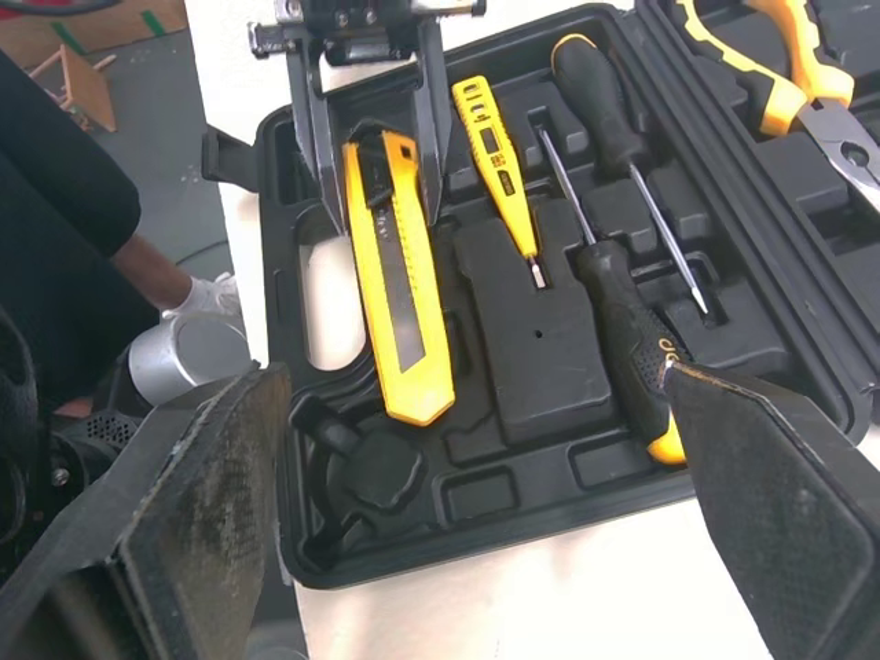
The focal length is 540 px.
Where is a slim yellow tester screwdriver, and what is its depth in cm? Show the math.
Pixel: (498, 138)
Opposite edges: (489, 189), (521, 177)
Size in pixels = √((521 - 489)² + (189 - 177)²) = 34 px
Actual size ≈ 1.5 cm
Depth = focal length × actual size / size in pixels = 540 × 1.5 / 34 = 23.8 cm
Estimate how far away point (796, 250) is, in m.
0.190
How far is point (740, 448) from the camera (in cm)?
7.7
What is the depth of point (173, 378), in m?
0.379
